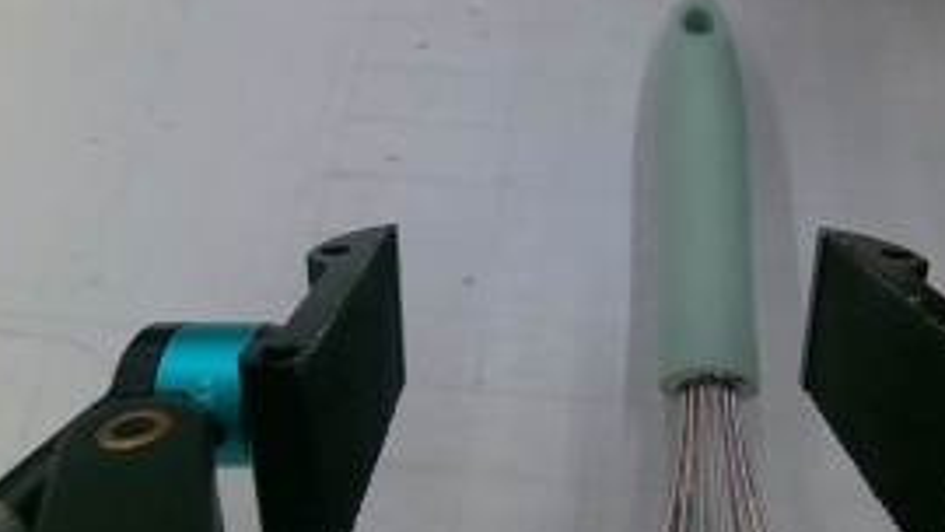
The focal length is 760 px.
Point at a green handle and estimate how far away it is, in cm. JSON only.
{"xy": [708, 341], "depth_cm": 16.6}
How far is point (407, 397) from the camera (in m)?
0.180
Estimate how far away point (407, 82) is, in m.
0.226
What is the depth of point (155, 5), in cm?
24.3
